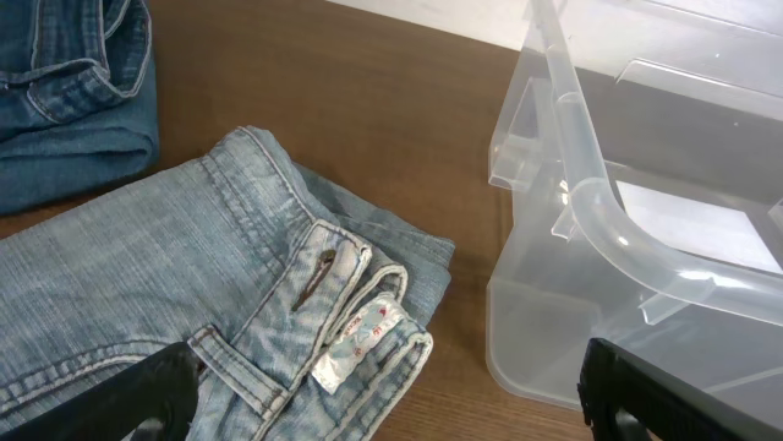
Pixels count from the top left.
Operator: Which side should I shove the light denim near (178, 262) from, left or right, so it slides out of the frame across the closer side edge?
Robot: right
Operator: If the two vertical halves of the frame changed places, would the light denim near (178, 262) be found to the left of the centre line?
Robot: no
